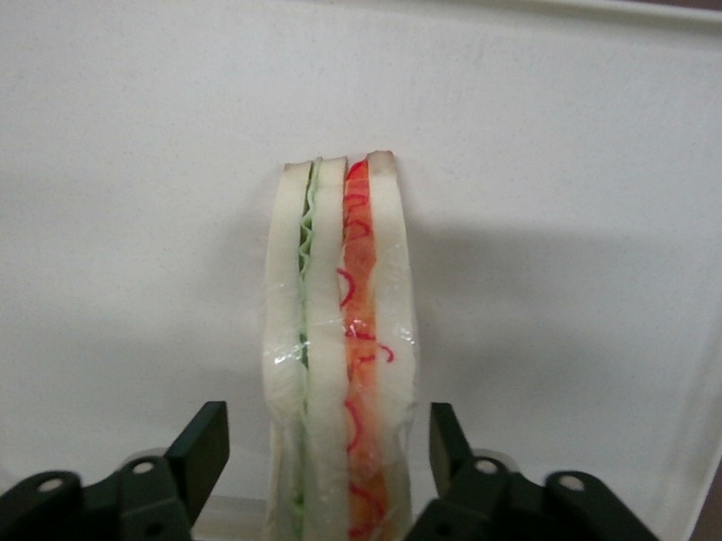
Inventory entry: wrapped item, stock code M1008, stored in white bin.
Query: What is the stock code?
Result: M1008
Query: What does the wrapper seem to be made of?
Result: It seems to be made of clear plastic film.
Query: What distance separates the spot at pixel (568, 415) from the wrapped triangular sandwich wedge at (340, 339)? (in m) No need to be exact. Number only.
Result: 0.15
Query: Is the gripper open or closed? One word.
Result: Open
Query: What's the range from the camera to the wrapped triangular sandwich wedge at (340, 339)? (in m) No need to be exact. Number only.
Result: 0.14
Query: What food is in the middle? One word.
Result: Sandwich
